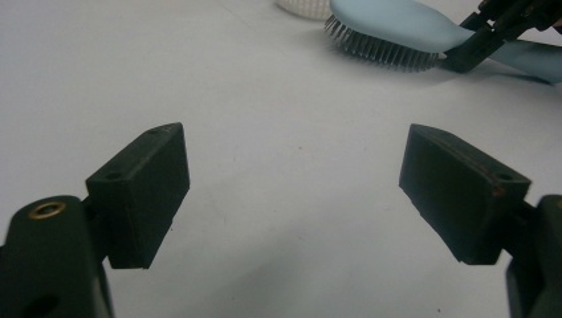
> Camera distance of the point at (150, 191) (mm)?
78 mm
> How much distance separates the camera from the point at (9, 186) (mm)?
145 mm
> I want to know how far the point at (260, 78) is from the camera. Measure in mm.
234 mm
